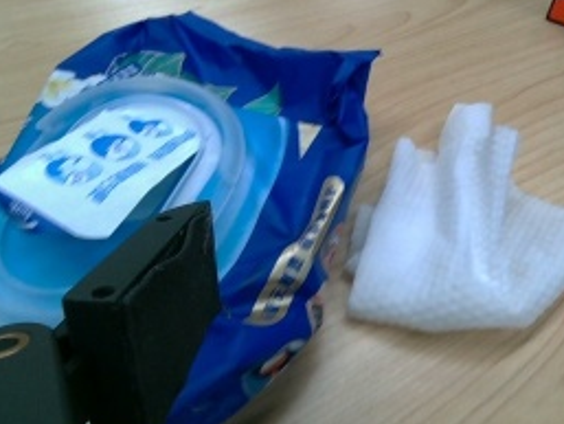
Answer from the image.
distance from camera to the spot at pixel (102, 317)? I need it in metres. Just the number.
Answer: 0.07
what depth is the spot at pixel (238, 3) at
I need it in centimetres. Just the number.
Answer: 31
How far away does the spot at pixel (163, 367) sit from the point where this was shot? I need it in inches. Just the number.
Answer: 3
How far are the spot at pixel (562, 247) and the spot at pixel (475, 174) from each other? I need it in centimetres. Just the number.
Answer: 4
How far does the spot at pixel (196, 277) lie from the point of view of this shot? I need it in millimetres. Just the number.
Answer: 92
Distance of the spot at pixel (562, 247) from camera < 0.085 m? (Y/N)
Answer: N.
